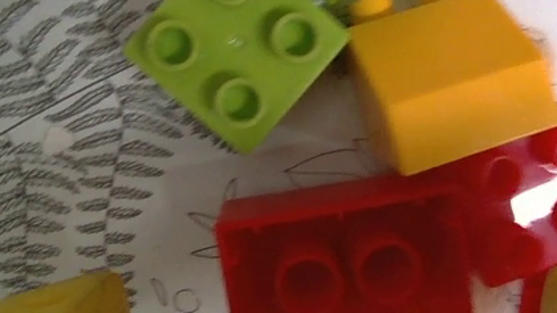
To guard the orange-yellow brick at (454, 77) against a sideways collision with the upside-down red brick at (346, 276), on which side of the orange-yellow brick at (454, 77) should a bumper go, left or right?
Left

To tow the orange-yellow brick at (454, 77) toward the nearer side edge of the picture, do you pull it left?
No

If this photo were turned upside down, which would then appear higher in it: the upside-down red brick at (346, 276) or the orange-yellow brick at (454, 77)?
The upside-down red brick

